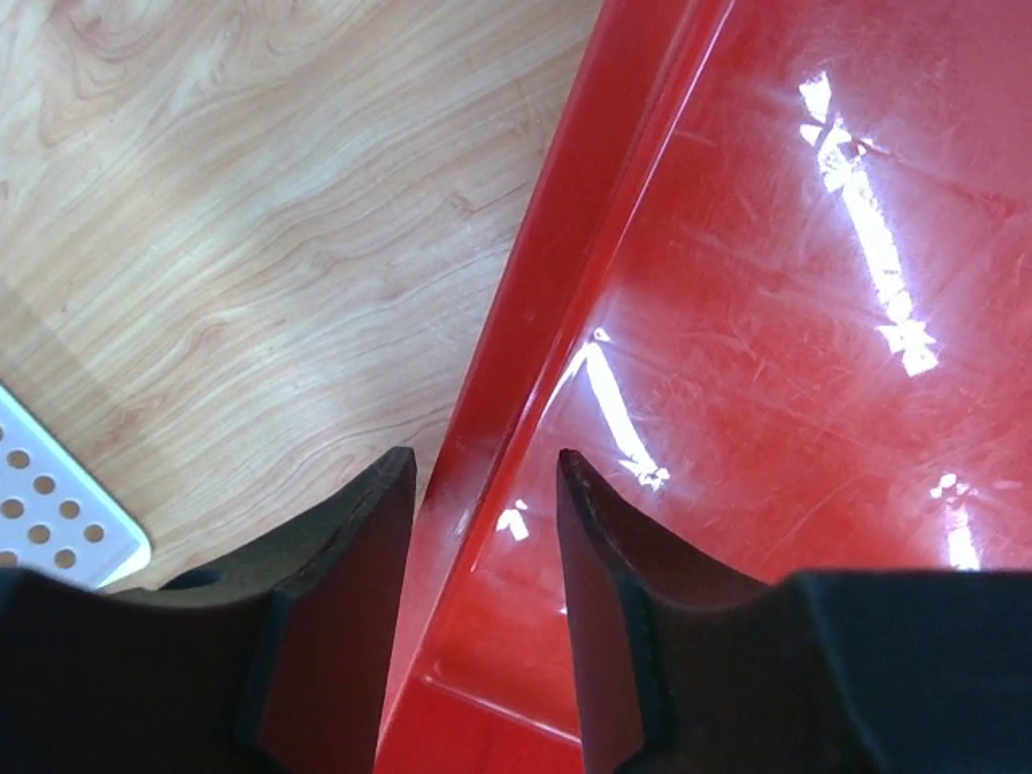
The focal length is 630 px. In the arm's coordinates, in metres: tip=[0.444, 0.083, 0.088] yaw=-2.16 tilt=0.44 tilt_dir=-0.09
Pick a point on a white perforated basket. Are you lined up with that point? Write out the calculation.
White perforated basket: at (66, 531)
Where the gripper would land: (484, 465)
Gap right in the image ~ -0.200 m
Gap up in the image ~ -0.098 m
Image right, in the arm's axes = (cos(yaw), sin(yaw)) = (cos(-2.16), sin(-2.16)) = (-0.556, -0.831)
Image up, in the arm's axes = (-sin(yaw), cos(yaw)) = (0.831, -0.556)
Move = gap right * image right + gap up * image up = -0.200 * (-0.556, -0.831) + (-0.098) * (0.831, -0.556) = (0.030, 0.221) m
Goal = tip + move = (0.444, 0.083) + (0.030, 0.221) = (0.474, 0.304) m
Length of the move = sqrt(0.030**2 + 0.221**2) = 0.223 m
Lined up (within 0.02 m)? 0.223 >= 0.02, so no
